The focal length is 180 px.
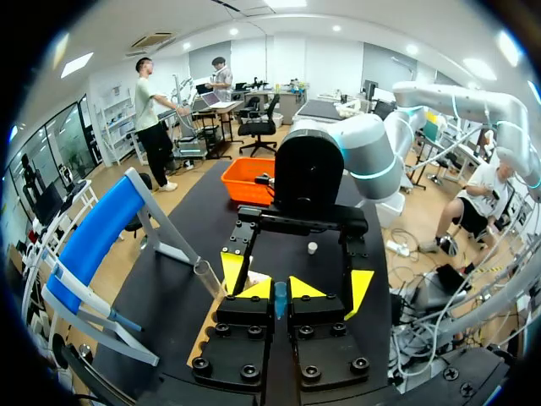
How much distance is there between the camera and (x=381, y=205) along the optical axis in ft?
4.41

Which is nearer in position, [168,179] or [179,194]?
[179,194]

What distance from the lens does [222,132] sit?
9.110 feet

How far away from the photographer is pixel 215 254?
437mm

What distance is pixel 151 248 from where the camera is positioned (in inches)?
17.10

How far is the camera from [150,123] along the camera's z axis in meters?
1.32

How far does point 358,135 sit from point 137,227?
1440 millimetres

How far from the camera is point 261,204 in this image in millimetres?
578

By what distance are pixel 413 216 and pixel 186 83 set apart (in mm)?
4060

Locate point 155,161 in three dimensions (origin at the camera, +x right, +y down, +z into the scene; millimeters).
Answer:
(-1387, -565, 1593)

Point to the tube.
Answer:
(279, 303)

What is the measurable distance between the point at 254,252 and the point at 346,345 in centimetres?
40.2

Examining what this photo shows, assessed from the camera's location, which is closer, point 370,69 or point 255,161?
point 255,161

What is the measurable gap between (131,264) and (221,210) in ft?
4.59

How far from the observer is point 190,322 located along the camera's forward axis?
301 millimetres

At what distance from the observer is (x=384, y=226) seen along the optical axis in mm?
1469

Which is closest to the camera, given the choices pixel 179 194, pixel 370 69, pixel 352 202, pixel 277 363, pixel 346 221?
pixel 346 221

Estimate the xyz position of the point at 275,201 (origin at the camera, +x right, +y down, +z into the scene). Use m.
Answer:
(-0.004, -0.011, 0.189)
